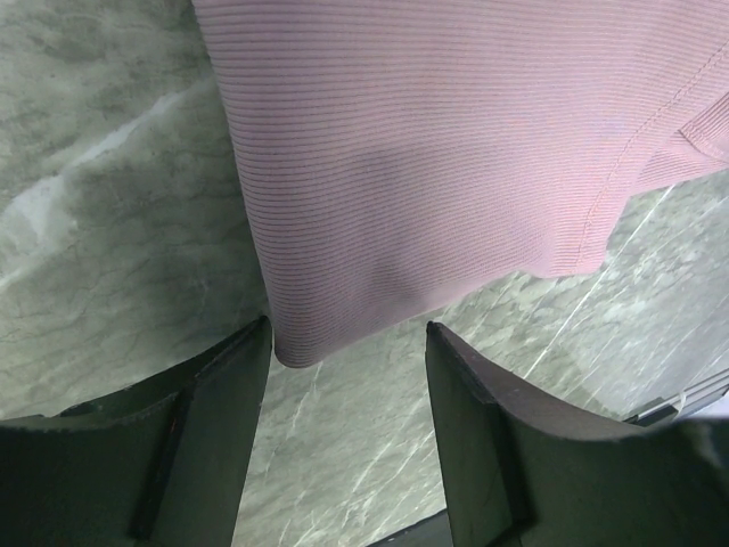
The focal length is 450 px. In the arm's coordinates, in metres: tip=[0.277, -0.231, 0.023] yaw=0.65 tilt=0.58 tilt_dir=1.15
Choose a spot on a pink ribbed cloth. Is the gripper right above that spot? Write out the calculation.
Pink ribbed cloth: pixel (434, 148)
Where the gripper would land: (345, 329)
Offset right in the image ≈ 0.030 m
Offset up in the image ≈ 0.056 m
Image right, in the arm's axes = (cos(yaw), sin(yaw)) = (cos(0.65), sin(0.65)) = (0.796, 0.605)
Image up, in the arm's axes = (-sin(yaw), cos(yaw)) = (-0.605, 0.796)
Move = offset right × image right + offset up × image up = 0.030 × (0.796, 0.605) + 0.056 × (-0.605, 0.796) = (-0.010, 0.063) m
Goal = tip + move = (0.277, -0.231) + (-0.010, 0.063) = (0.267, -0.168) m
Distance to move = √((-0.010)² + 0.063²) = 0.064 m
Lined up (within 0.02 m)? 0.064 ≥ 0.02, so no
